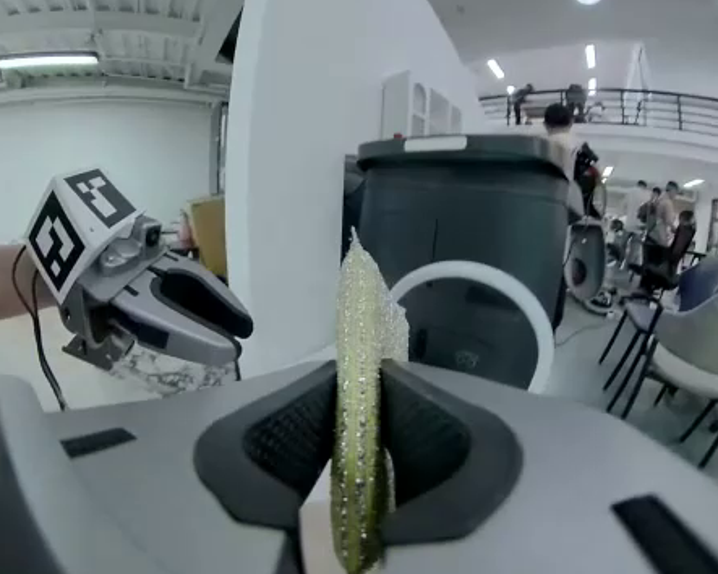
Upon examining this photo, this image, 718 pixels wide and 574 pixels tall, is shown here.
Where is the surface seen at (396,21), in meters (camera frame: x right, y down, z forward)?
(0.331, -2.269, 1.375)

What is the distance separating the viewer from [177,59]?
5.261 feet

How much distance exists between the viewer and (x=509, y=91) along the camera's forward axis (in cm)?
384.6

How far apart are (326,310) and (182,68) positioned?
3.595 meters

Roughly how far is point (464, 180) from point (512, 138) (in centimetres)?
12.9

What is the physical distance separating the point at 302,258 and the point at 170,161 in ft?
12.179

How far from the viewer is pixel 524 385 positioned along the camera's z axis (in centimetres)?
49.8

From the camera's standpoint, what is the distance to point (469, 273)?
231mm

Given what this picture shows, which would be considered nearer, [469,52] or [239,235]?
[239,235]

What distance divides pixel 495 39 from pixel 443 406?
20.911ft

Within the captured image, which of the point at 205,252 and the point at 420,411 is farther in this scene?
the point at 205,252

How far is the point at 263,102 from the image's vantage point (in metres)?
0.373

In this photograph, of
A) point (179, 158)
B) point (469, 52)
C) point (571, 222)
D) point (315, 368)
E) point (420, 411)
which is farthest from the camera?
point (469, 52)

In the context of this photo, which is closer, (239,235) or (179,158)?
(239,235)

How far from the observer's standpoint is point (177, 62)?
165.9 centimetres

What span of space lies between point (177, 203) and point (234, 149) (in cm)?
351.7

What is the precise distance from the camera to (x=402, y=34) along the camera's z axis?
4.808 ft

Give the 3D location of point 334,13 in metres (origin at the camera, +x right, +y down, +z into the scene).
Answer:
(-0.061, -0.635, 0.363)

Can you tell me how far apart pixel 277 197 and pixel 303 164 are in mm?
93

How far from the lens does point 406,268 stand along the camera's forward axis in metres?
0.584

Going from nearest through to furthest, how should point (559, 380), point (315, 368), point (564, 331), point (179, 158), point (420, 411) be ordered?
point (420, 411) < point (315, 368) < point (559, 380) < point (564, 331) < point (179, 158)

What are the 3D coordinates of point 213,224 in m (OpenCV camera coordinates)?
(-0.887, -0.352, 1.326)

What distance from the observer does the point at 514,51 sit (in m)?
3.120
